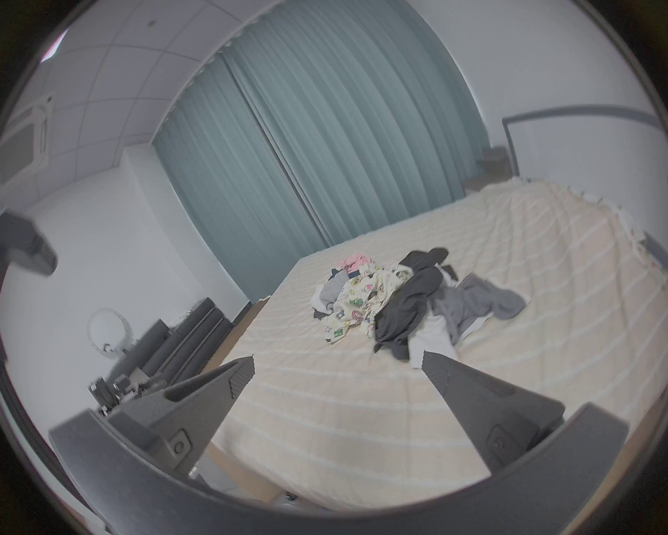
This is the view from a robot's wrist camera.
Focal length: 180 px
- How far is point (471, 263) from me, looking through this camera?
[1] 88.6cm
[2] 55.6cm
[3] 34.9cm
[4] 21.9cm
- [2] 55.6cm
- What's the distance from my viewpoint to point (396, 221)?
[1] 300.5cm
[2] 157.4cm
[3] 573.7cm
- [2] 157.4cm
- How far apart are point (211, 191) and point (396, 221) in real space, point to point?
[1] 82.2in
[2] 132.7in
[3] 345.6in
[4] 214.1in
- [1] 82.2in
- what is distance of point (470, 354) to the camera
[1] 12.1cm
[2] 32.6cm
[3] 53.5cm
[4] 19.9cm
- [2] 32.6cm
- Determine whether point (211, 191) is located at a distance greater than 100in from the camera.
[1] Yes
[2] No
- [2] No
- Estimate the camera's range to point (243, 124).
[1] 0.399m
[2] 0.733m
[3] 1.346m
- [3] 1.346m
